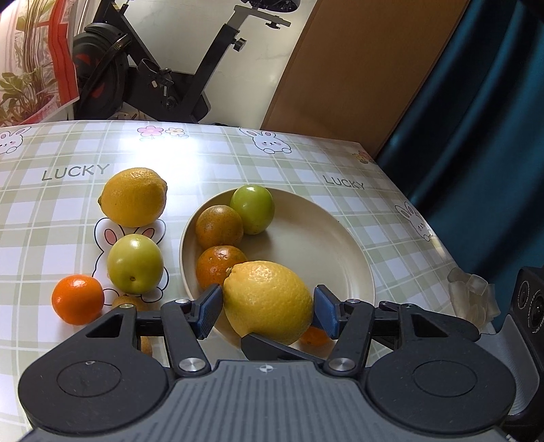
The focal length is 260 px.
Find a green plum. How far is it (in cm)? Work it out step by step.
Position in the image: (252, 209)
Opposite edges: (242, 186), (265, 228)
Size in pixels = √((265 - 242)² + (228 - 186)²) = 48 px
True size ≈ 4.7 cm
Distance from the camera = focal length × true size / size in pixels = 260 × 4.7 / 48 = 25.5 cm
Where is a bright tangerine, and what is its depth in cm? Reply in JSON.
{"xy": [78, 299], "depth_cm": 13.4}
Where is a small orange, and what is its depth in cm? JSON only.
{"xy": [314, 336], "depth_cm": 18.7}
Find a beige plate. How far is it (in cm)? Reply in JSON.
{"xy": [323, 245], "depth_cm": 28.3}
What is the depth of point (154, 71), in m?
0.62
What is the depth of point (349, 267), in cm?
26.7
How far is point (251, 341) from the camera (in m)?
0.13
